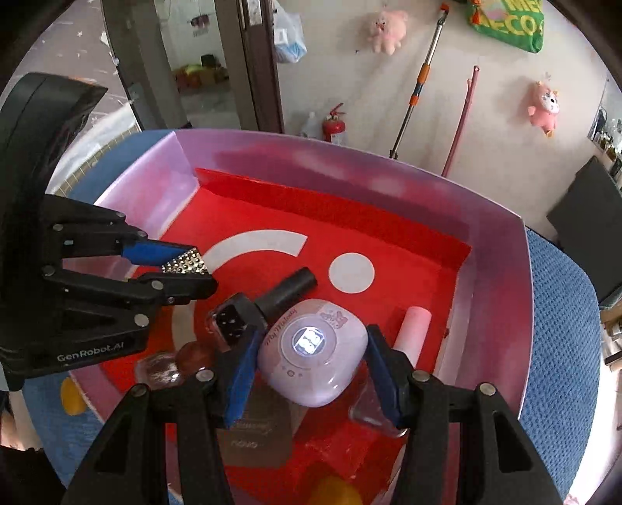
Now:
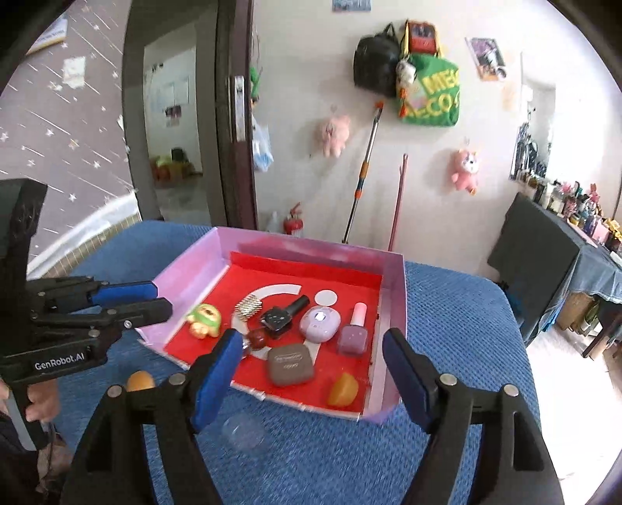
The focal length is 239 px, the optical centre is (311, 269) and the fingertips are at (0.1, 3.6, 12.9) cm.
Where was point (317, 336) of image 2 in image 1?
[296, 395]
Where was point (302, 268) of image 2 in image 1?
[317, 201]
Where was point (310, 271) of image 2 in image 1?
[330, 209]
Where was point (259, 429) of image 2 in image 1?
out of view
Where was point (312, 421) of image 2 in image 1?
out of view
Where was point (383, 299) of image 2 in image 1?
[458, 293]
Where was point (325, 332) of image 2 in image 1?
[325, 384]
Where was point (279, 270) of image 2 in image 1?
[276, 203]
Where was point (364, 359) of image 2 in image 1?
[396, 440]
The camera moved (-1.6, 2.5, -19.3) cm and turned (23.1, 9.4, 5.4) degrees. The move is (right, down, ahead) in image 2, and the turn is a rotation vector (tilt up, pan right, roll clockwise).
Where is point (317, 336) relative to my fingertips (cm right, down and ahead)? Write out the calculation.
Same point in image 1: (296, 395)
Lens distortion: significant, but it mostly cancels in the depth
Corrected for the turn = (296, 395) rotated by (-23.1, -9.4, -5.4) degrees = (264, 573)
Shift in y = 573 - 336 = 237 px
Pixels from centre = 573 - 269 = 304 px
Depth = (focal length * move down - pixels from centre * move ahead) / shift = (239 * 2.5 - 304 * (-19.3)) / 237 = (597.5 - (-5867.2)) / 237 = 6464.7 / 237 = 27.3 cm
Right of the camera ≈ 0.7 cm
Down from the camera ≈ 7.9 cm
From the fingertips = (right, down, depth) - fingertips = (0.7, 7.9, 27.3) - (0.1, 3.6, 12.9) = (0.6, 4.3, 14.4) cm
Would closing now pinch that exact spot? no
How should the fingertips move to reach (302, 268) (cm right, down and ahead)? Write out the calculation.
Same point in image 1: (317, 201)
Lens distortion: small
Corrected for the turn = (317, 201) rotated by (-23.1, -9.4, -5.4) degrees = (276, 301)
Shift in y = 301 - 268 = 33 px
Pixels from centre = 301 - 269 = 32 px
Depth = (focal length * move down - pixels from centre * move ahead) / shift = (239 * 2.5 - 32 * (-19.3)) / 33 = (597.5 - (-617.6)) / 33 = 1215.1 / 33 = 36.8 cm
Right of the camera = (x - centre x) * depth / focal length = (302 - 311) * 36.8 / 239 = -1.4 cm
Down from the camera = (y - centre y) * depth / focal length = (268 - 269) * 36.8 / 239 = -0.2 cm
From the fingertips = (right, down, depth) - fingertips = (-1.4, -0.2, 36.8) - (0.1, 3.6, 12.9) = (-1.5, -3.8, 23.9) cm
Would closing now pinch that exact spot? no
